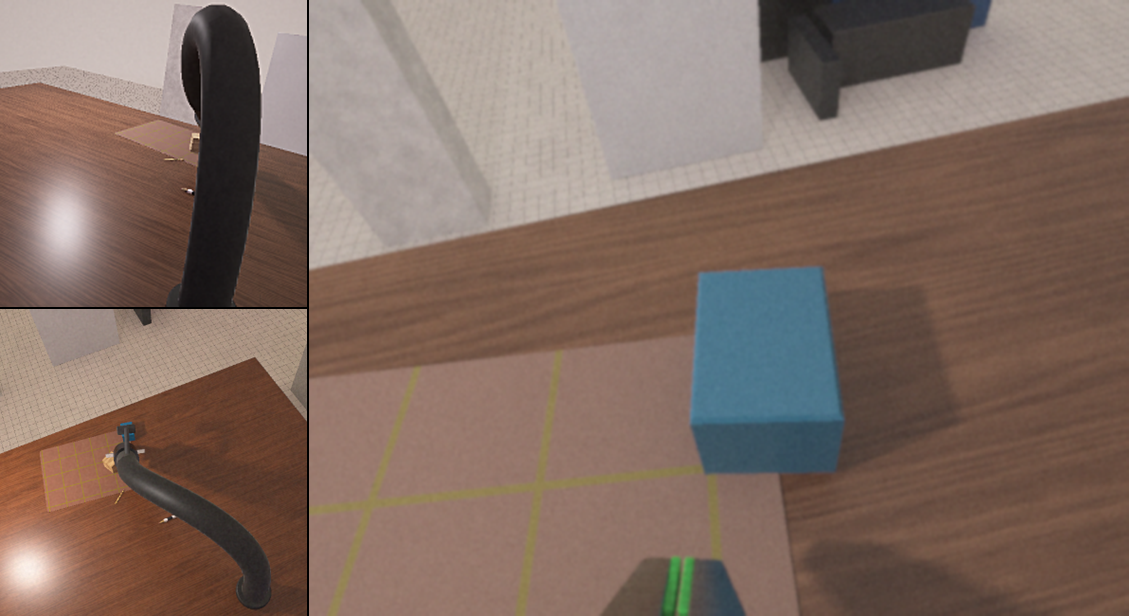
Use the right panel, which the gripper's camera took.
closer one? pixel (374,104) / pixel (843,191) Pixel (843,191) is nearer.
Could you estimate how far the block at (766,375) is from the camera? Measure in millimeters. Somewhere near 146 millimeters.
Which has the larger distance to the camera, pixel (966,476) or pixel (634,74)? Pixel (634,74) is farther.
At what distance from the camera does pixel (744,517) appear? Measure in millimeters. Its depth is about 158 millimeters.
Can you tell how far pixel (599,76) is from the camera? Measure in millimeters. It's about 1476 millimeters away.
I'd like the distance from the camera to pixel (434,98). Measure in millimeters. Looks like 1440 millimeters.
